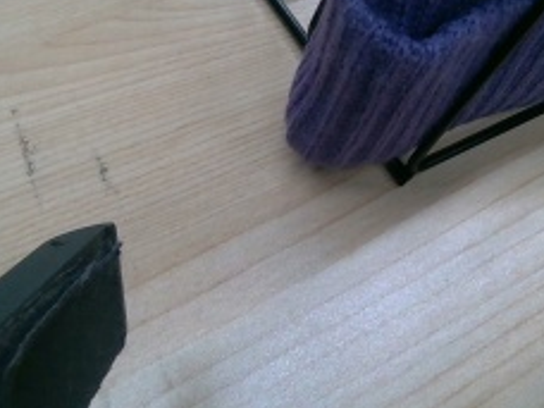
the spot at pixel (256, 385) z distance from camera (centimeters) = 14
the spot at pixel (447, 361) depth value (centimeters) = 14
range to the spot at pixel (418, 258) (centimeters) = 16
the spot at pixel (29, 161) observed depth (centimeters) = 17
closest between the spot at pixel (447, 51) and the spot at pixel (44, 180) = spot at pixel (447, 51)
